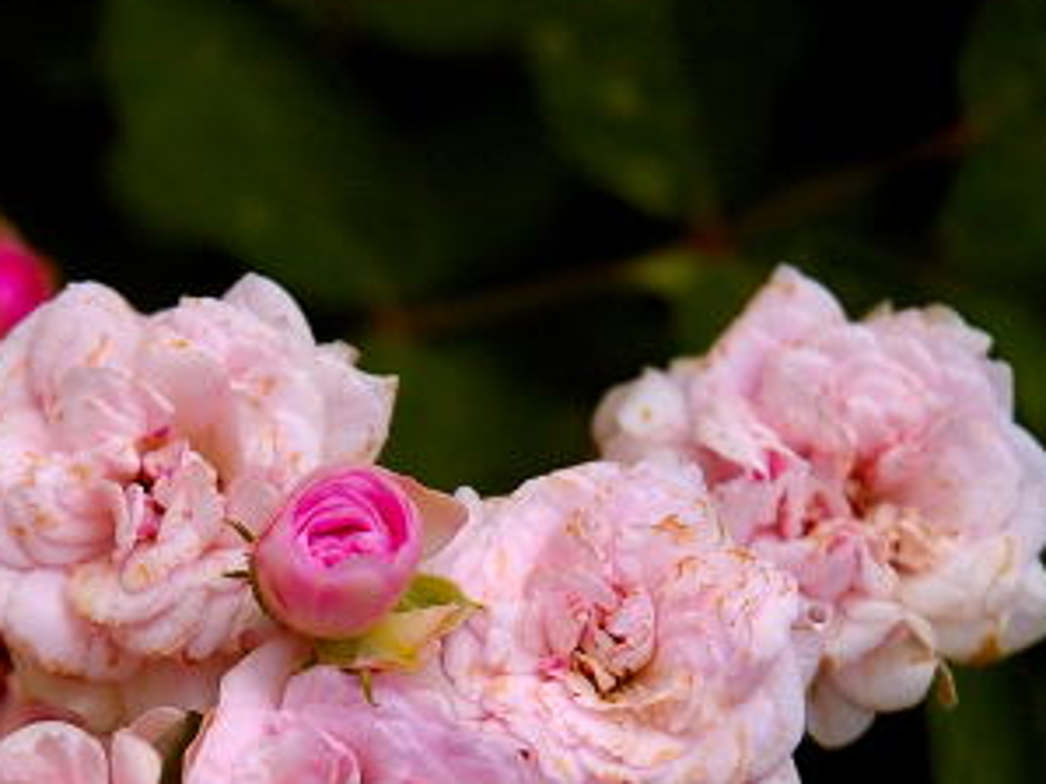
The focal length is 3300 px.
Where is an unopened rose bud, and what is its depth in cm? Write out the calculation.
Location: (344, 551)
Edge pixels: (267, 610), (418, 488)
Size in the image = √((418 - 267)² + (610 - 488)²) = 194 px
Real size ≈ 1.7 cm
Depth = focal length · real size / size in the image = 3300 · 1.7 / 194 = 28.9 cm
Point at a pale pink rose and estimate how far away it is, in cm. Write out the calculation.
Location: (865, 484)
Edge pixels: (725, 330), (1016, 649)
Size in the image = √((1016 - 725)² + (649 - 330)²) = 432 px
Real size ≈ 4.1 cm
Depth = focal length · real size / size in the image = 3300 · 4.1 / 432 = 31.3 cm
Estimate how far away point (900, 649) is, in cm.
30.7
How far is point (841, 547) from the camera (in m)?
0.306
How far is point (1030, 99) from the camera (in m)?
0.376
